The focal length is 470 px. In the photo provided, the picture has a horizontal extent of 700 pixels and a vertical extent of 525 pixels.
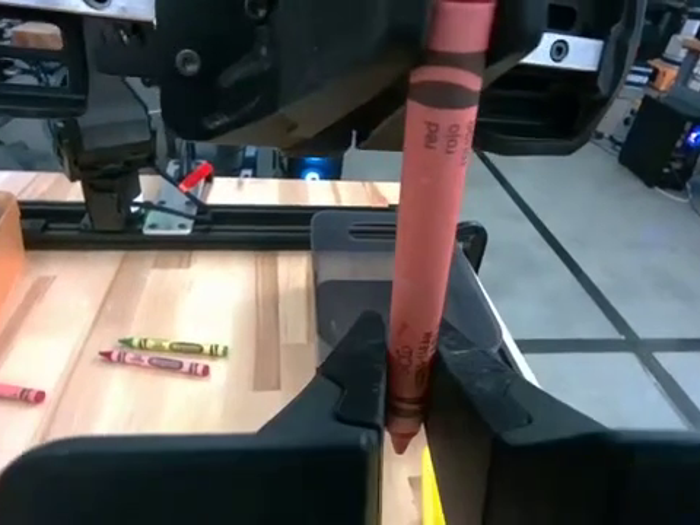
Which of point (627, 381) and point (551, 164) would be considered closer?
point (627, 381)

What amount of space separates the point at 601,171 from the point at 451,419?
143.84 inches

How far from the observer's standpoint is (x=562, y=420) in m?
0.061

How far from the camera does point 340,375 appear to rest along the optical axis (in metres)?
0.075

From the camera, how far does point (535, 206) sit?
263.5cm

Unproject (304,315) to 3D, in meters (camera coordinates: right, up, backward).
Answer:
(-0.044, -0.052, -0.467)

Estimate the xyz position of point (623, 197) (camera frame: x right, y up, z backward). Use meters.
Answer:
(1.704, 0.405, -2.868)

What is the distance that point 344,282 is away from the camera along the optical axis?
460mm

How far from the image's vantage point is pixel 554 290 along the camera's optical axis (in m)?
1.968

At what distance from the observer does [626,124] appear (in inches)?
145.25

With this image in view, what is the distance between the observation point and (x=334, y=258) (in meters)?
0.468

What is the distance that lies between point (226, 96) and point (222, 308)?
383mm

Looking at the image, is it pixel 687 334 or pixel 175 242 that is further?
pixel 687 334

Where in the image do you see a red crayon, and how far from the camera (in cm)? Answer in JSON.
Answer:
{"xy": [433, 190], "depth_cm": 7.1}

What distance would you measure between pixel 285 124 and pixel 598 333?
1.940 m

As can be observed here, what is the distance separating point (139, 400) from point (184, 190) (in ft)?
0.943

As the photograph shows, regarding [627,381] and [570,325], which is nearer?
[627,381]

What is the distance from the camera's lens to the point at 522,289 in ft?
6.416
